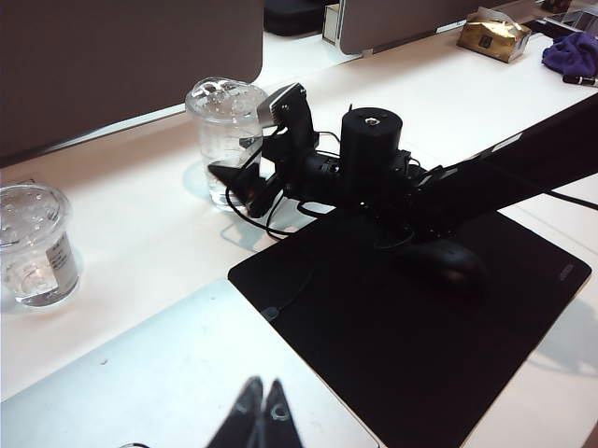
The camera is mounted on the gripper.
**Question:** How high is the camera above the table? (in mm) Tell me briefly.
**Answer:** It's 387 millimetres up.

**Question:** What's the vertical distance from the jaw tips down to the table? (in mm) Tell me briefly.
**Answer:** The drop is 293 millimetres.

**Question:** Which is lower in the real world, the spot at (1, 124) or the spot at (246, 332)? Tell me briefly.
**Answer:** It's the spot at (246, 332).

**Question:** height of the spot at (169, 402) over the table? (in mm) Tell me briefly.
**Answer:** Its height is 19 millimetres.

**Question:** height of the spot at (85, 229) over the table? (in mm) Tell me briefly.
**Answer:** Its height is 0 millimetres.

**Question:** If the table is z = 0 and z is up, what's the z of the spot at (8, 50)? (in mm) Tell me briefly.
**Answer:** It's 162 millimetres up.

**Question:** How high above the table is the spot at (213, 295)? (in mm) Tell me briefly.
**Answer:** It's 20 millimetres up.

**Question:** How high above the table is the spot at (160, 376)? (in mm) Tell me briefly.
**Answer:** It's 19 millimetres up.

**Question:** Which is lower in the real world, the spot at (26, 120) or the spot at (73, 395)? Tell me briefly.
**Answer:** The spot at (73, 395) is lower.

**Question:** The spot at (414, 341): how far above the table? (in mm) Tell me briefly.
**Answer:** Its height is 0 millimetres.

